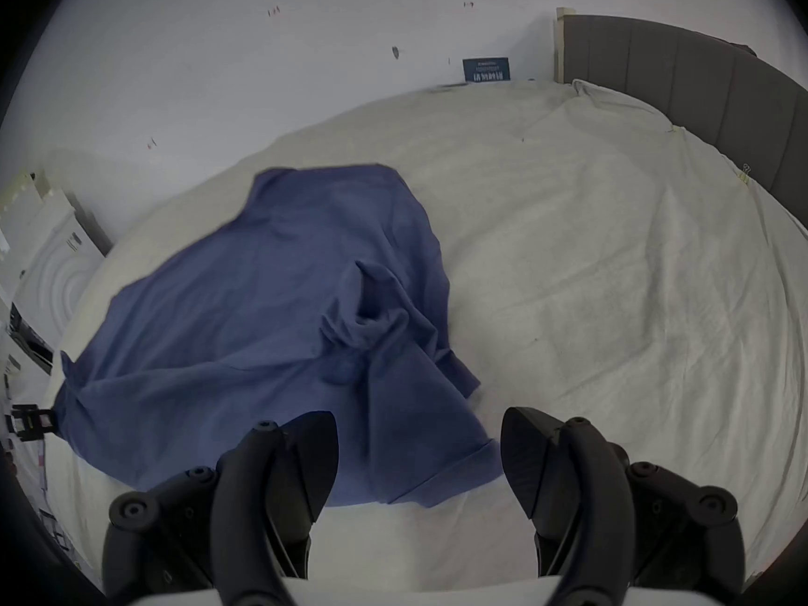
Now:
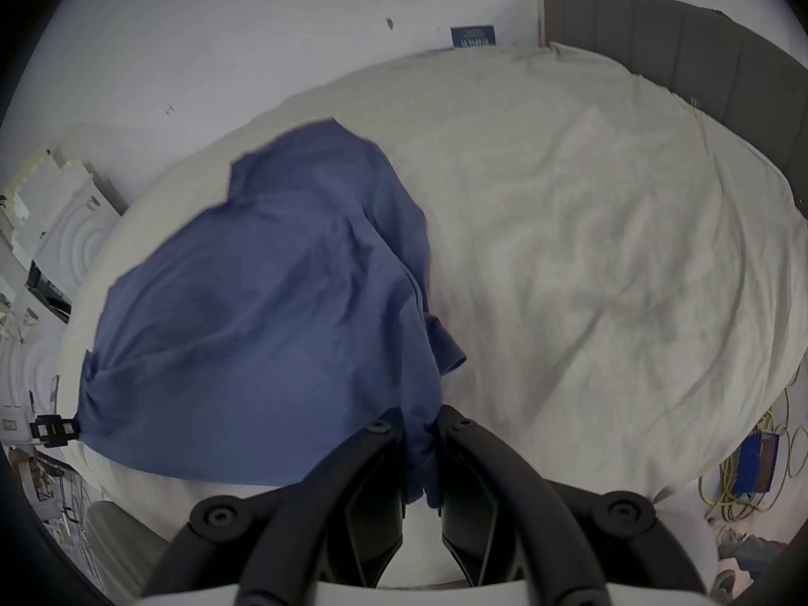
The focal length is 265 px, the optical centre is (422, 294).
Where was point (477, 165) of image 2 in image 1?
[572, 335]
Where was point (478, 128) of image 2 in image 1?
[555, 244]
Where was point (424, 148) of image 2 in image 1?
[486, 288]
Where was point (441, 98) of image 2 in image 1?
[483, 171]
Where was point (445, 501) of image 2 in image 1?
on the gripper
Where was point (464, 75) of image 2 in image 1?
[499, 129]
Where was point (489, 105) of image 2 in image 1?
[553, 191]
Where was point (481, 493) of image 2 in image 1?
on the gripper
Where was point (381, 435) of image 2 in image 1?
on the gripper
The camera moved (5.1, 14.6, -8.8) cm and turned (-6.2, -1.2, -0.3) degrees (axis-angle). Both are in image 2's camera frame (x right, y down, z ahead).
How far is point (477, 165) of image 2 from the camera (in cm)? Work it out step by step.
In image 1: (572, 335)
Lens distortion: too large to triangulate
Depth by eye: about 25.5 cm
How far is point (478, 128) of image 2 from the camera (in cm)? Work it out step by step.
In image 1: (555, 244)
Lens distortion: too large to triangulate
Depth by eye: about 29.5 cm
